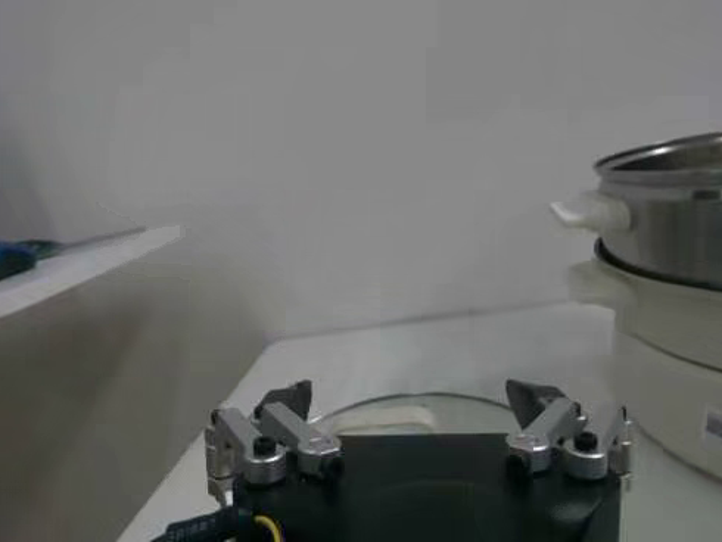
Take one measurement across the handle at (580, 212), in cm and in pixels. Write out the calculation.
Physical span ≈ 5.7 cm
Endpoints: (553, 212), (629, 212)
Apparent span = 629 − 553 = 76 px
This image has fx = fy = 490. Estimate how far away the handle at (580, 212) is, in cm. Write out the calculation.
Distance from the camera = focal length × physical span ÷ apparent span = 490 × 5.7 ÷ 76 = 36.8 cm
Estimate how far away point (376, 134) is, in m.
0.677
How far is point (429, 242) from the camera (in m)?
0.710
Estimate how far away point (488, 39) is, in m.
0.632
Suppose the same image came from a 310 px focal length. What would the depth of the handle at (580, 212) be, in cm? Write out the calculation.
Distance from the camera = focal length × physical span ÷ apparent span = 310 × 5.7 ÷ 76 = 23.2 cm
